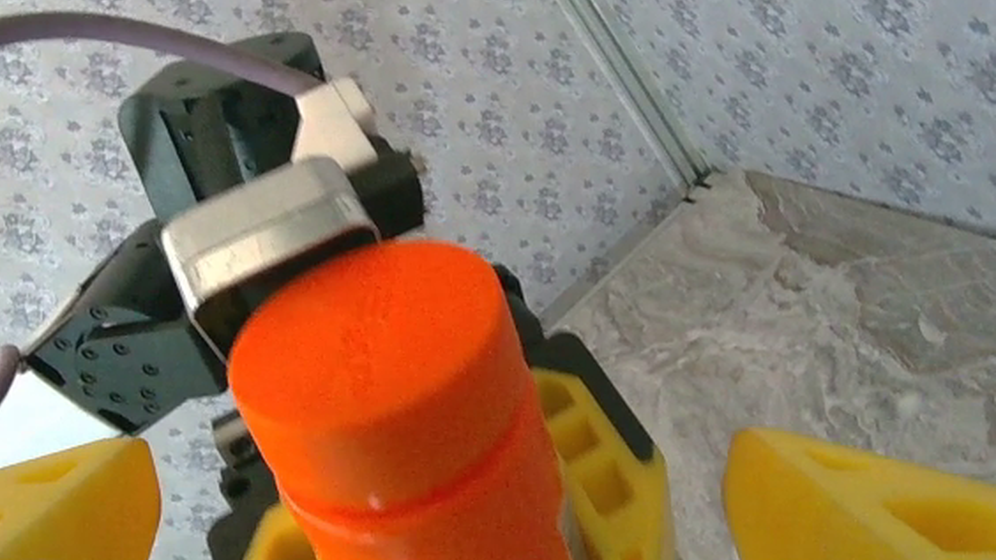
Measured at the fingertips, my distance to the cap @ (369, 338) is 28 mm.
